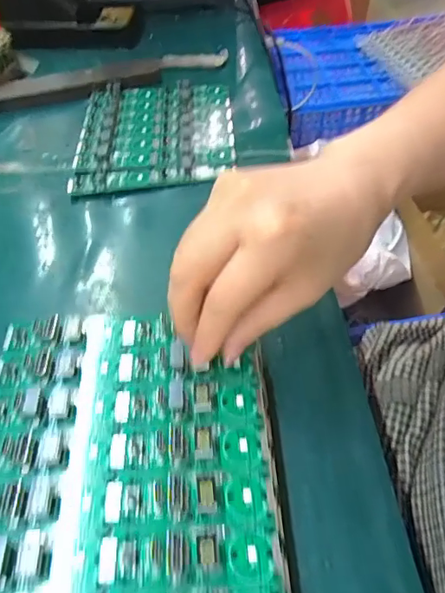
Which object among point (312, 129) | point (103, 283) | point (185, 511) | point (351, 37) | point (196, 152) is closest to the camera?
point (185, 511)

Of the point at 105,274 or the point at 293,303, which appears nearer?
the point at 293,303

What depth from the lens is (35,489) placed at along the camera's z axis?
22.7cm

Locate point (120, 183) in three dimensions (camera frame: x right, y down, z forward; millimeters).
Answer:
(-82, -92, 387)

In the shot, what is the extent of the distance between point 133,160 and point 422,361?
0.291m

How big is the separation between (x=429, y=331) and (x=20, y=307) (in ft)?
1.154

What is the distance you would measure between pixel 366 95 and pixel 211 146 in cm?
81.3

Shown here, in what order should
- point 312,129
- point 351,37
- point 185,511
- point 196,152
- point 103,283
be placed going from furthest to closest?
point 351,37, point 312,129, point 196,152, point 103,283, point 185,511

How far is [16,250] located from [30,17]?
0.334 meters

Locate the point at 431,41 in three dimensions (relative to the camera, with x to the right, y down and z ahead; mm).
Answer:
(510, -624, 1165)

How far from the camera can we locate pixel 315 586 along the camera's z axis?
0.233m

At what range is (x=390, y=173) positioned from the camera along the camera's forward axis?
0.255 meters

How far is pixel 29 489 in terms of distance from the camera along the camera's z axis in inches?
8.93

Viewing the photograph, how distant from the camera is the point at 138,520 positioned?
0.717ft

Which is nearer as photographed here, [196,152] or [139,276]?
[139,276]

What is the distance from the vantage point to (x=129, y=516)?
219mm

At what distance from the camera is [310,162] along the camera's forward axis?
0.254 meters

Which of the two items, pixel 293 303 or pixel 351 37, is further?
pixel 351 37

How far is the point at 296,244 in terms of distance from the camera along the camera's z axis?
21.4 centimetres

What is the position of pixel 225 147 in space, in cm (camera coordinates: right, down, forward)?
(0.2, -13.1, 42.1)

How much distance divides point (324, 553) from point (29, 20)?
0.574m

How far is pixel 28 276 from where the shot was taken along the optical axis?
1.101 feet

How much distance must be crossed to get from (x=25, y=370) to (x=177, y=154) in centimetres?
22.3
